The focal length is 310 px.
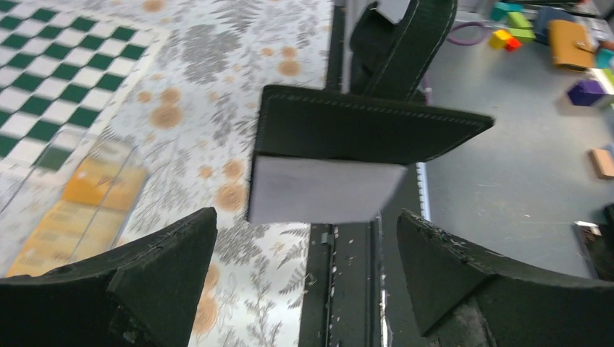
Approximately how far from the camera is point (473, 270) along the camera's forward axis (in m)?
0.079

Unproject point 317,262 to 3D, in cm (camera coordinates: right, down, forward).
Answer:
(1.1, 10.7, 39.1)

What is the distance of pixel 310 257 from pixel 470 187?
260mm

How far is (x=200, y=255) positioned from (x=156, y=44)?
1.779ft

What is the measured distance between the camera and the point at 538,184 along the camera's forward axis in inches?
18.47

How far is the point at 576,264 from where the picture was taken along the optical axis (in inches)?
16.23

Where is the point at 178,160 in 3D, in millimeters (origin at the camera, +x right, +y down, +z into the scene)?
(-183, -24, 436)

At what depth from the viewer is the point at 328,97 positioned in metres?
0.124

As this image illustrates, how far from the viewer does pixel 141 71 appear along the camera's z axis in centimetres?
50.9

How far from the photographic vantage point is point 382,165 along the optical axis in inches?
6.89

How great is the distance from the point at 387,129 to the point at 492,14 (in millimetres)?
714

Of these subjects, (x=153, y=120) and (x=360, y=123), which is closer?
(x=360, y=123)

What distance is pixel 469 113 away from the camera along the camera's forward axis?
138 millimetres

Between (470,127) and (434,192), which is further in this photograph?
(434,192)

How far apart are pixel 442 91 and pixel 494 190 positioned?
0.648 feet

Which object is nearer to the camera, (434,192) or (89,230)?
(89,230)

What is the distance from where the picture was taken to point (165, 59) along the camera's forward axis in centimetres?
52.7

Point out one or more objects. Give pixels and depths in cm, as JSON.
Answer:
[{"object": "wallet", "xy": [363, 126], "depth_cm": 14.1}]
